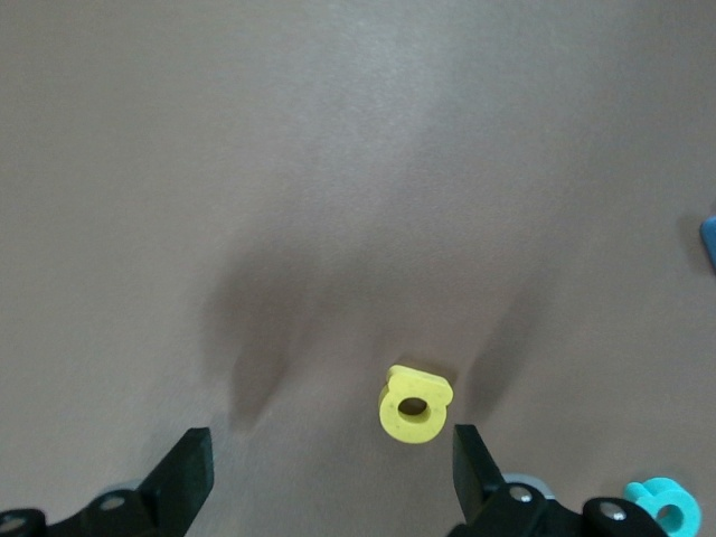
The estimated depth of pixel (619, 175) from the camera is 16 centimetres.
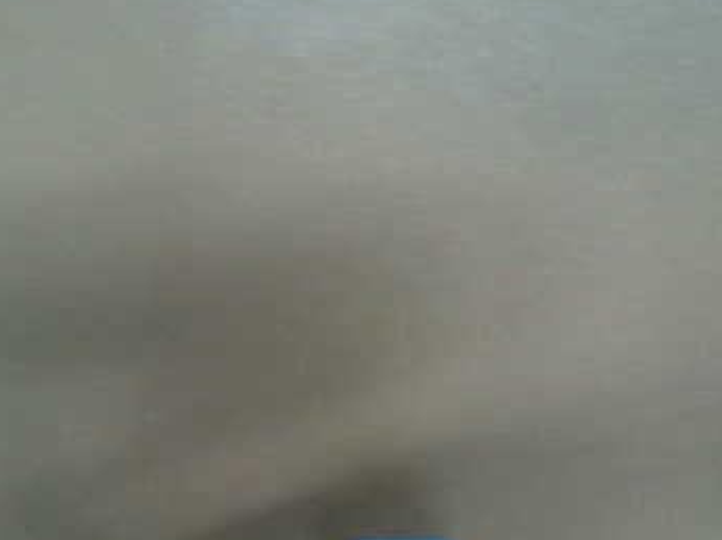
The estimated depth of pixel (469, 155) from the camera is 14 centimetres.
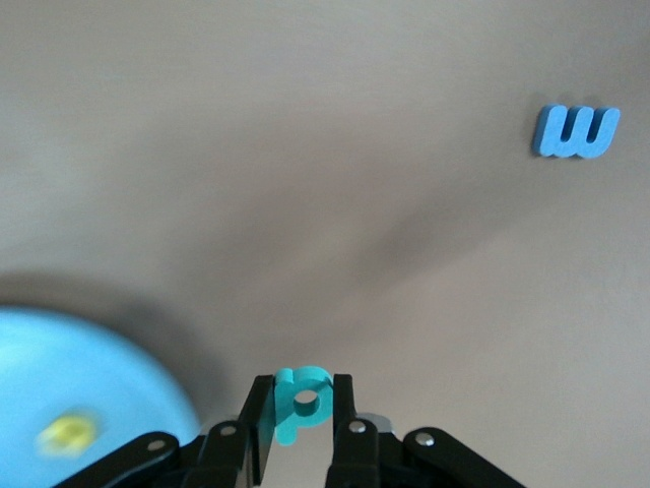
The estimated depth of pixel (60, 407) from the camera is 24 centimetres.
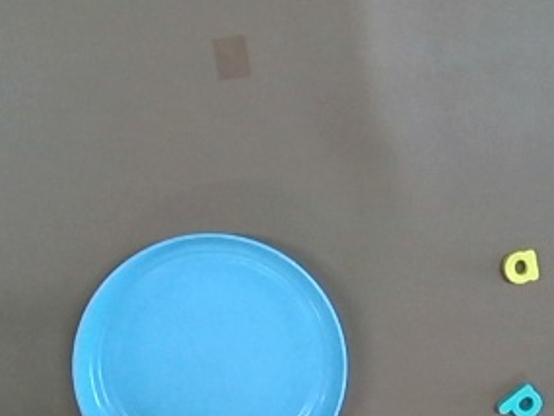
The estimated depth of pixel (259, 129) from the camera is 56 centimetres.
